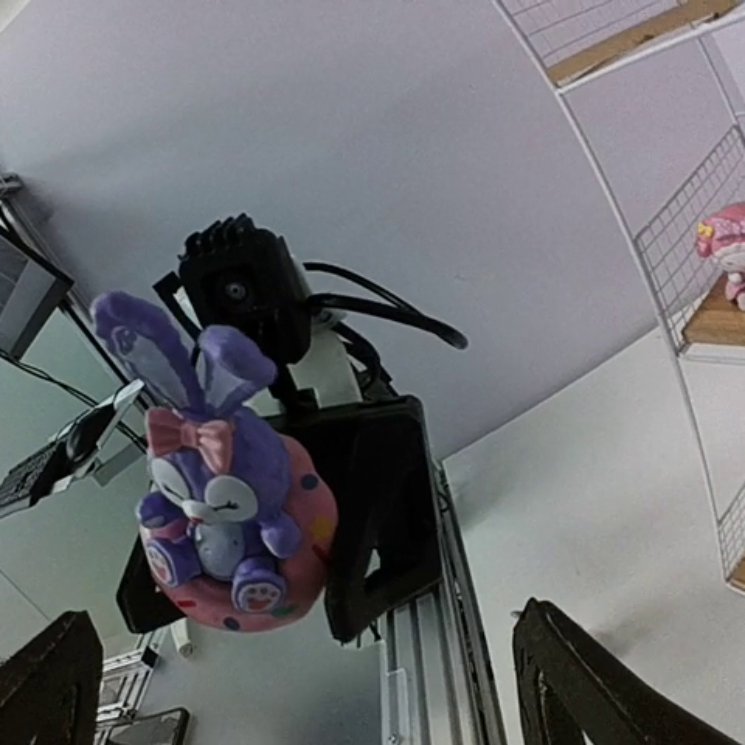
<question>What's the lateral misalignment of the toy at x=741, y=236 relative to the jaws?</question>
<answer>8.9 inches right.</answer>
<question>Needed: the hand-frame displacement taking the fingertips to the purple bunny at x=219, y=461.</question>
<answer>0.7 inches left; 0.8 inches up; 1.4 inches forward.</answer>
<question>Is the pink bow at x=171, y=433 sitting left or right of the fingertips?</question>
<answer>Left.</answer>
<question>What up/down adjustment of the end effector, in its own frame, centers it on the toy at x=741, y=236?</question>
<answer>2.3 inches up.</answer>
